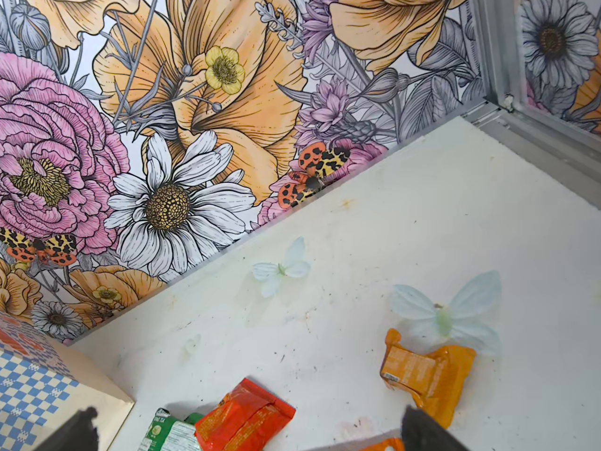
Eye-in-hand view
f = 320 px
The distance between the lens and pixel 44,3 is 39 cm.
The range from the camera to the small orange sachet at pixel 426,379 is 30 cm.
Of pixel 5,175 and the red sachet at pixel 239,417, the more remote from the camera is pixel 5,175.
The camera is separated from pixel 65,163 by 50 cm.
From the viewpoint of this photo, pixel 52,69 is 43 cm away.
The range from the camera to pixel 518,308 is 33 cm.
